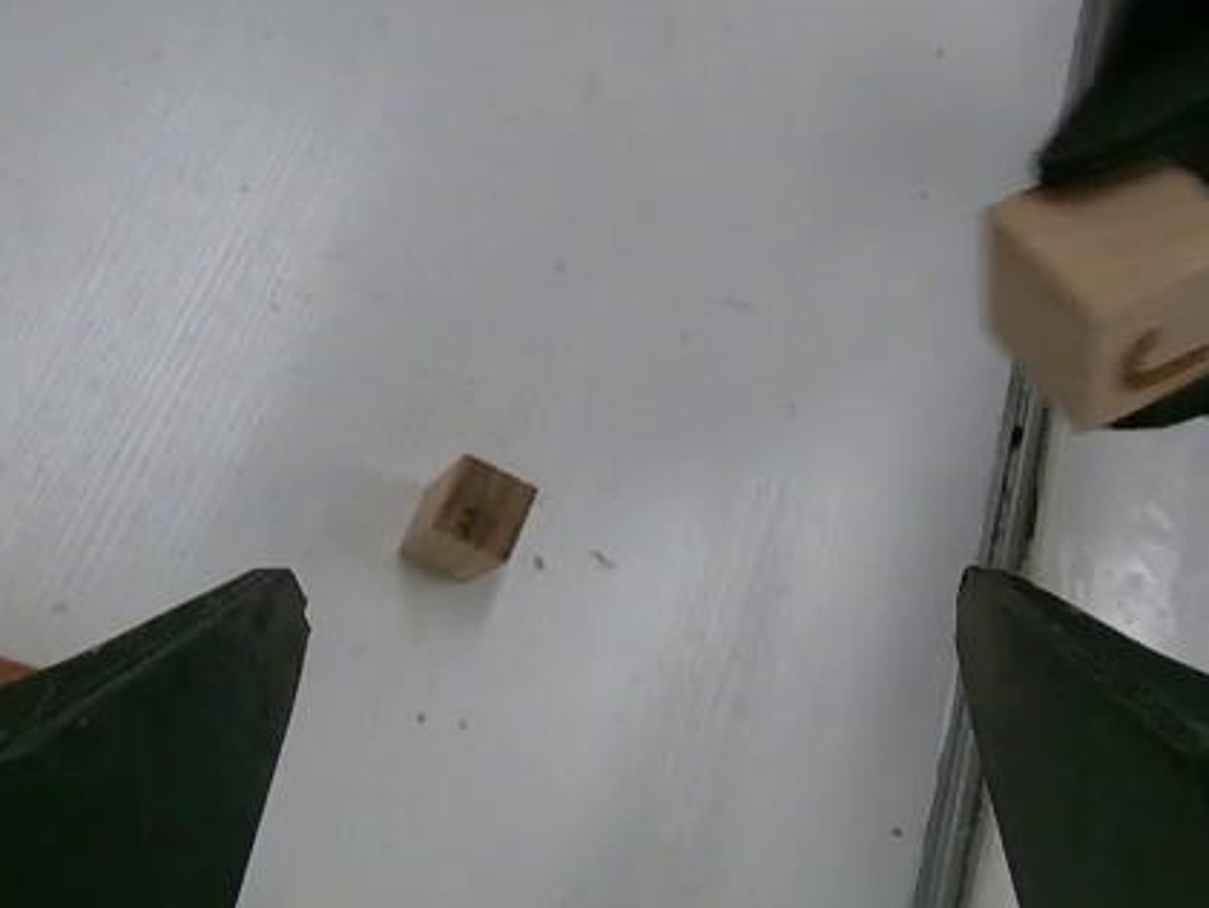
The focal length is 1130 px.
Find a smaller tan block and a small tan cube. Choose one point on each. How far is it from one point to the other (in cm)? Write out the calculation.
Smaller tan block: pixel (463, 533), depth: about 38.8 cm
Small tan cube: pixel (1121, 280), depth: about 16.6 cm
Offset across the image: about 14.6 cm
Depth offset = 38.8 - 16.6 = 22.2 cm
Distance = sqrt(offset across the image^2 + depth offset^2) = sqrt(14.6^2 + 22.2^2) = 26.6 cm
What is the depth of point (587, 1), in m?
0.525
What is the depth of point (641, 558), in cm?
47.8
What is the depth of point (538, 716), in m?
0.446
